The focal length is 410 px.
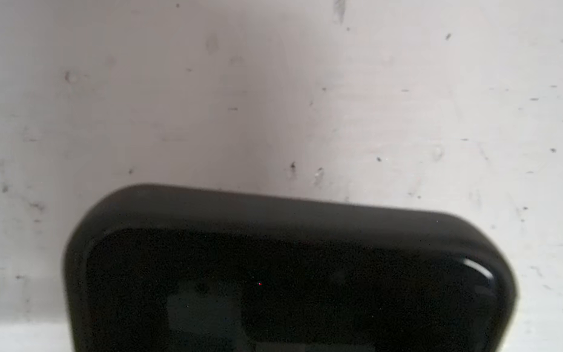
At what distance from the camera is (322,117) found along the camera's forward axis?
0.113 m

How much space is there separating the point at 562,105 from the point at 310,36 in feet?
0.254

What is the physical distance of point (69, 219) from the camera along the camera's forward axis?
0.108 meters

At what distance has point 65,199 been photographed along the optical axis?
0.349 ft

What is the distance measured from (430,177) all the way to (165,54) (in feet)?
0.264

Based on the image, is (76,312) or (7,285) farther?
(7,285)

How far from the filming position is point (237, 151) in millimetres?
111

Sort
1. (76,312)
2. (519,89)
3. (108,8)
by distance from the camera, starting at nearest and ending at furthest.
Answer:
(76,312) → (108,8) → (519,89)

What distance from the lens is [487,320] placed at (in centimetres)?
6.6

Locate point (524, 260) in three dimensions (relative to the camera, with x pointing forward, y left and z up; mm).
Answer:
(133, -77, -25)

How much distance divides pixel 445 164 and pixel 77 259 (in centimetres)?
10.0

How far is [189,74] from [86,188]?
1.55 inches

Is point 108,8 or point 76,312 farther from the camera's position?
point 108,8

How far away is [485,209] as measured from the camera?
0.416 ft

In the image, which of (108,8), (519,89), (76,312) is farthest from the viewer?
(519,89)

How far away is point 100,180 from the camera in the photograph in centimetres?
10.7

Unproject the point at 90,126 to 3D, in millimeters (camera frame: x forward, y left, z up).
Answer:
(104, 50, 12)

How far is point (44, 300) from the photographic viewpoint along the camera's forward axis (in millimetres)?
111

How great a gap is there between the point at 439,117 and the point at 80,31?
97mm

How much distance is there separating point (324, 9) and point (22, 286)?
0.108m

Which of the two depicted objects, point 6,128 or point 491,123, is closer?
point 6,128

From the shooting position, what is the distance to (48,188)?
0.105m

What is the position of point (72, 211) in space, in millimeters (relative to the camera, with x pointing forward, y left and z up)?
(107, 57, -9)
